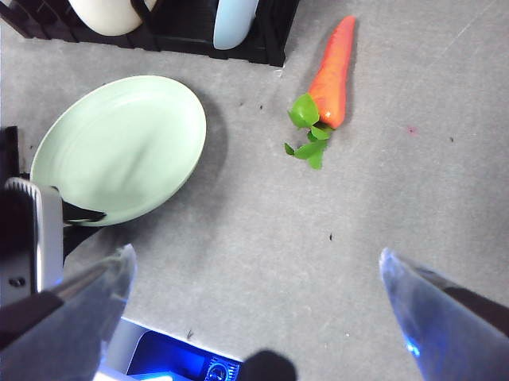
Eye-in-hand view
### If the camera panned left, would the cream-white plate at (107, 16)'s distance from the centre of the view grow?
no

### For a grab at the centre of this view, which way should the robot correct to get the cream-white plate at (107, 16), left or right?
left

